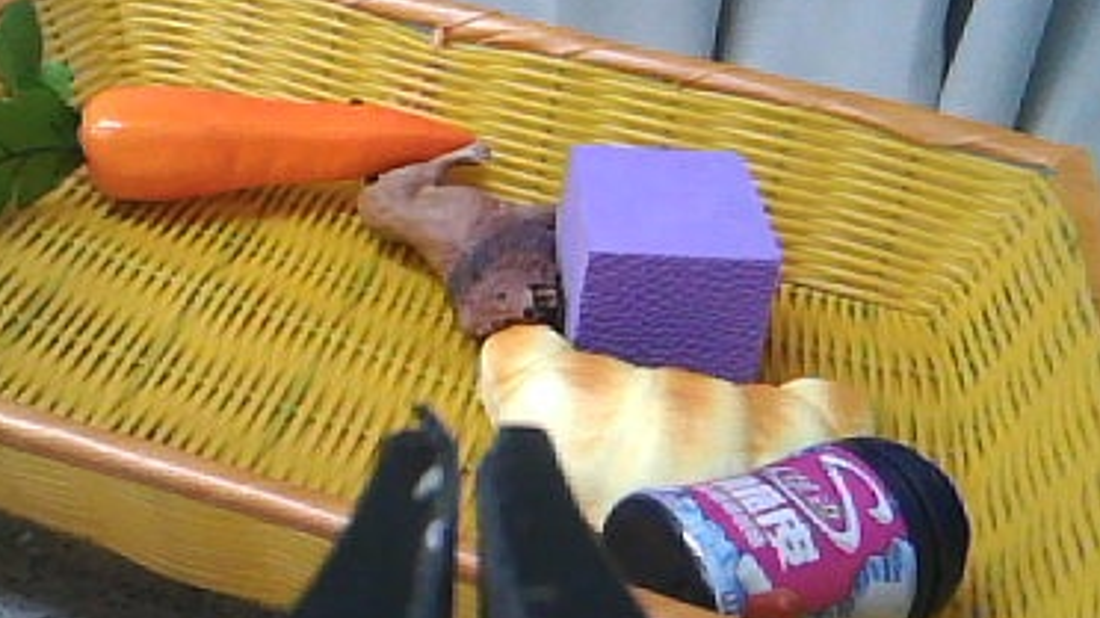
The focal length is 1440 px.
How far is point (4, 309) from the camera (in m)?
0.449
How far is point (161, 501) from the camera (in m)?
0.324
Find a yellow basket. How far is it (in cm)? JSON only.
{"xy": [172, 382], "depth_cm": 43.2}
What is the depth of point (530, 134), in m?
0.543
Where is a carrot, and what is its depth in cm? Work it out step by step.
Pixel: (161, 140)
Edge pixels: (81, 143), (468, 143)
Span in the image = 468 - 81 = 387 px
Actual span ≈ 13.7 cm
Distance from the camera = focal length · actual span / span in the image = 1440 · 13.7 / 387 = 51.0 cm
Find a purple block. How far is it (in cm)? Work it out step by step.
Pixel: (666, 235)
Edge pixels: (558, 237), (779, 274)
Span in the image = √((779 - 558)² + (274 - 237)²) = 224 px
Actual span ≈ 7.0 cm
Distance from the camera = focal length · actual span / span in the image = 1440 · 7.0 / 224 = 45.0 cm
